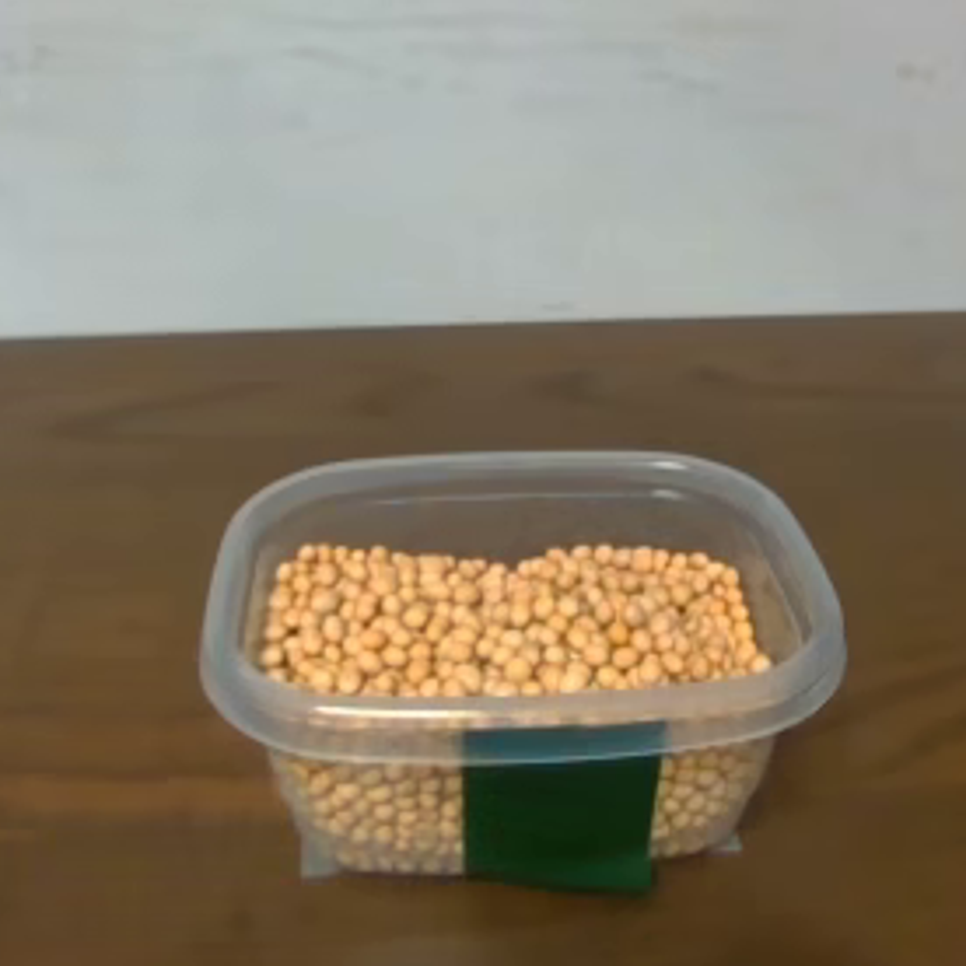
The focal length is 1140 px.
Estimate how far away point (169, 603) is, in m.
0.41
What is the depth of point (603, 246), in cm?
60.0
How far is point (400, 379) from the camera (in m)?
0.56
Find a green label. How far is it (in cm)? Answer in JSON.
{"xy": [554, 810], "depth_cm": 27.5}
